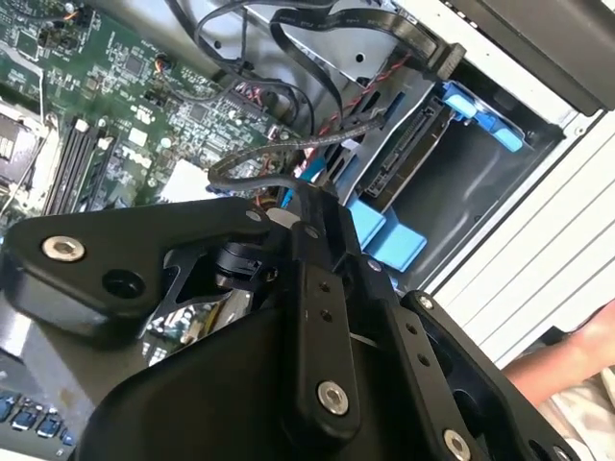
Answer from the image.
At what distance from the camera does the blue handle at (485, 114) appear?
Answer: 20.2 cm
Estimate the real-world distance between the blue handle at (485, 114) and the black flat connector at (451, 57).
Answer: 6.9 cm
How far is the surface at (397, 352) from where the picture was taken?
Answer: 8.4 cm
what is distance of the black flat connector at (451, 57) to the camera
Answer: 14.6 cm
